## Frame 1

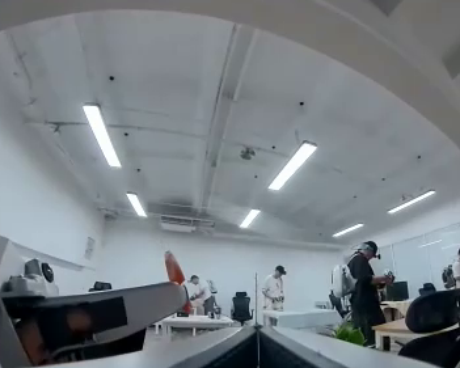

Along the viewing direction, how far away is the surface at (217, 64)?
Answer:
approx. 7.7 feet
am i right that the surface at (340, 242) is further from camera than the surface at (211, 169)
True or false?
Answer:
true
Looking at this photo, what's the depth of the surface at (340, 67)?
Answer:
approx. 7.6 feet
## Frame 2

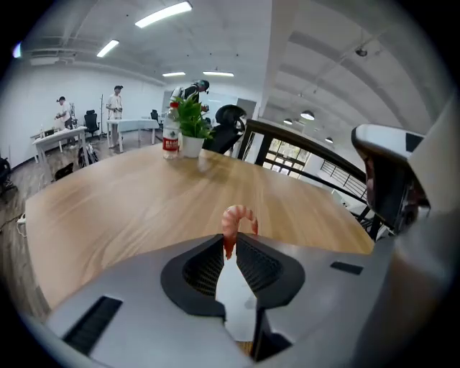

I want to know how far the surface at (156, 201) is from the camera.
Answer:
approx. 0.8 feet
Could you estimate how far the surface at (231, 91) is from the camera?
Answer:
approx. 14.8 feet
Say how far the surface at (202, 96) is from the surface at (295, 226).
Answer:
approx. 22.1 feet
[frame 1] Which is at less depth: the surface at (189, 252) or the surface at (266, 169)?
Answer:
the surface at (266, 169)
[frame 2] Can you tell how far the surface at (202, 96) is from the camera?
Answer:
approx. 15.8 feet
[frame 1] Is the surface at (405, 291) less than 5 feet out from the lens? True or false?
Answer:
false
